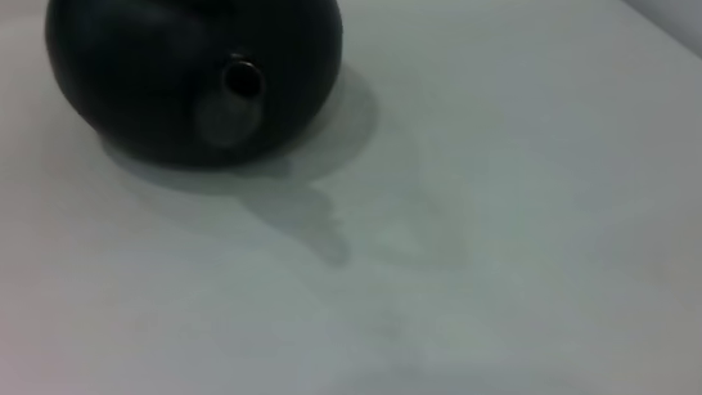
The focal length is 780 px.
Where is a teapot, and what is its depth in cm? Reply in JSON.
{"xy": [190, 37], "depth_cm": 29.8}
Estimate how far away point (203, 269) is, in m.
0.318
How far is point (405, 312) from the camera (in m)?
0.307
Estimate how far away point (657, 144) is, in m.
0.386
